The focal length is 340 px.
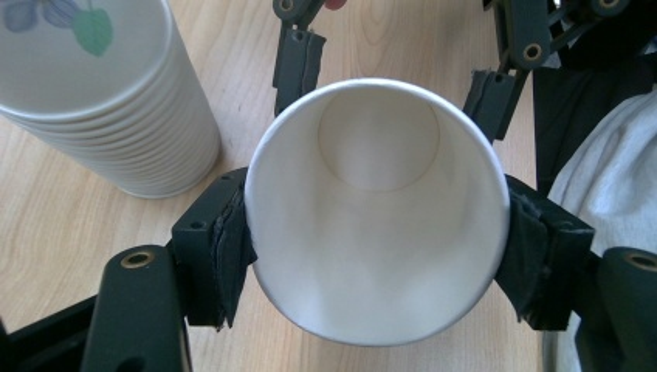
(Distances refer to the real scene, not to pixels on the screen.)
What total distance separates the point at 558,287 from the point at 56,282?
8.92 inches

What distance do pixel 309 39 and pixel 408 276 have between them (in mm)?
86

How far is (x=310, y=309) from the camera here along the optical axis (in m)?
0.09

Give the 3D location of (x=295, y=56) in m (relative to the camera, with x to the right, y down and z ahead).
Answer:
(-0.012, -0.045, 0.117)

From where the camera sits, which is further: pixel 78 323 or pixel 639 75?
pixel 639 75

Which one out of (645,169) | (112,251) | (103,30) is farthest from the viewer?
(645,169)

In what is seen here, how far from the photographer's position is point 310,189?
13.1cm

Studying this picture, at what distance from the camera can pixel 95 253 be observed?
18.7cm

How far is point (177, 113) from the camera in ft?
0.48

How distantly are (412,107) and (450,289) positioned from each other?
0.233 ft

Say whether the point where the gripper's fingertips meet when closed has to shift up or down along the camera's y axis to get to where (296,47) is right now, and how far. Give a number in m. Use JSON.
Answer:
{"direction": "up", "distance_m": 0.050}

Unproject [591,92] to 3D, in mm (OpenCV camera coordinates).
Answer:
(201, -72, 256)

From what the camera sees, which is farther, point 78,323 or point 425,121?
point 425,121

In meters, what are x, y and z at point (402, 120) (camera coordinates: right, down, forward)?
(0.030, -0.027, 0.137)

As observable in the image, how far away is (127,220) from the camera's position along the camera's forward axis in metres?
0.19

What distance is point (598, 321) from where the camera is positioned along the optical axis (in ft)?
0.21

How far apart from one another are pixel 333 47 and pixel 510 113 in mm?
164

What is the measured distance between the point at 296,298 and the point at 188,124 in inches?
4.18

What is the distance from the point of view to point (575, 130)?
0.811 ft

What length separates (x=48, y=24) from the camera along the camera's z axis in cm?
8.6

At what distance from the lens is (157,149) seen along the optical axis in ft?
0.50

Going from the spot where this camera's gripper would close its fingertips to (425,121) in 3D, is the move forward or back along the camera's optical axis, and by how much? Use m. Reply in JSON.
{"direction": "forward", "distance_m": 0.023}

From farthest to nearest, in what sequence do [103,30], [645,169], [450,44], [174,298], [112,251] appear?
[450,44], [645,169], [112,251], [103,30], [174,298]

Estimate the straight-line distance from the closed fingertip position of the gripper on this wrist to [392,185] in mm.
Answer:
50

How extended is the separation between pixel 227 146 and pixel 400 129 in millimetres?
120

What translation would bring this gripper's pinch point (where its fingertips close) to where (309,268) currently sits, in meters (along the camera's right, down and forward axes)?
(-0.016, 0.023, -0.009)
